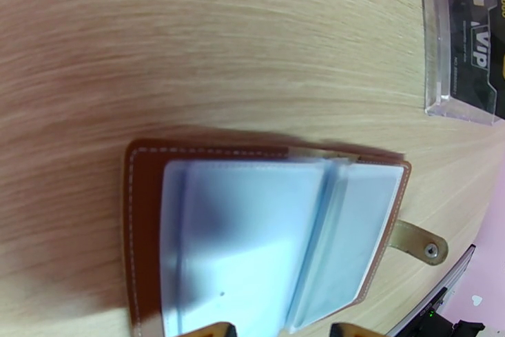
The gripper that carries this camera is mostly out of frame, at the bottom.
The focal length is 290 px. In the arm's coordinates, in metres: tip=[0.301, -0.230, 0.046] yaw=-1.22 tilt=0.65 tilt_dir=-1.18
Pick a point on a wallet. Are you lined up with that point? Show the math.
Wallet: at (264, 240)
Going straight down, the gripper lands at: (243, 291)
Gap right in the image ≈ 0.011 m
Gap up in the image ≈ 0.021 m
Image right, in the arm's axes = (cos(yaw), sin(yaw)) = (cos(-1.22), sin(-1.22)) = (0.344, -0.939)
Image up, in the arm's axes = (-sin(yaw), cos(yaw)) = (0.939, 0.344)
Move = gap right · image right + gap up · image up = 0.011 · (0.344, -0.939) + 0.021 · (0.939, 0.344) = (0.024, -0.003) m
Target = tip + move = (0.301, -0.230) + (0.024, -0.003) = (0.325, -0.233) m
Distance to move = √(0.024² + (-0.003)²) = 0.024 m
Lined up (within 0.02 m)? 0.024 ≥ 0.02, so no
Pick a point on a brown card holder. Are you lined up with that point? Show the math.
Brown card holder: at (146, 156)
Going straight down, the gripper lands at: (243, 291)
Gap right in the image ≈ -0.025 m
Gap up in the image ≈ 0.059 m
Image right, in the arm's axes = (cos(yaw), sin(yaw)) = (cos(-1.22), sin(-1.22)) = (0.344, -0.939)
Image up, in the arm's axes = (-sin(yaw), cos(yaw)) = (0.939, 0.344)
Move = gap right · image right + gap up · image up = -0.025 · (0.344, -0.939) + 0.059 · (0.939, 0.344) = (0.047, 0.044) m
Target = tip + move = (0.301, -0.230) + (0.047, 0.044) = (0.348, -0.186) m
Distance to move = √(0.047² + 0.044²) = 0.064 m
Lined up (within 0.02 m)? 0.064 ≥ 0.02, so no
